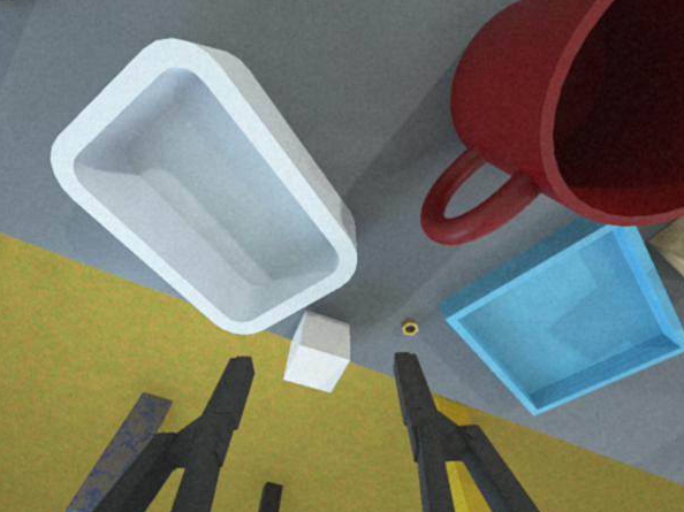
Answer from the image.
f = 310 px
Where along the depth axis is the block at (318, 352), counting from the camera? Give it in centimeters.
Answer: Looks like 17.5 centimeters.
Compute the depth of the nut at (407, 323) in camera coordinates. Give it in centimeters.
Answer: I'd estimate 19.7 centimeters.
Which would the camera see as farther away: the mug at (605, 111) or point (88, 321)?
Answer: Point (88, 321), it's more distant.
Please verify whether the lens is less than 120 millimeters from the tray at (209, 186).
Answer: No.
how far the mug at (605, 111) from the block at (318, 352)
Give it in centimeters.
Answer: Straight line: 17.6 centimeters.
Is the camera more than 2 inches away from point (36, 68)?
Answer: Yes.
